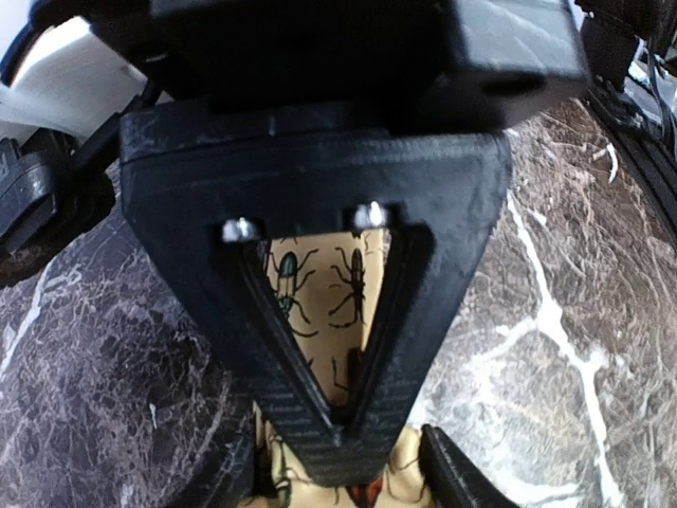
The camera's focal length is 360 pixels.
the spot at pixel (451,481)-to-spot at pixel (614,213) depth gap:
0.102m.
the spot at pixel (515,348) depth estimate:
0.117m.
estimated depth of the spot at pixel (602,151):
0.201m.
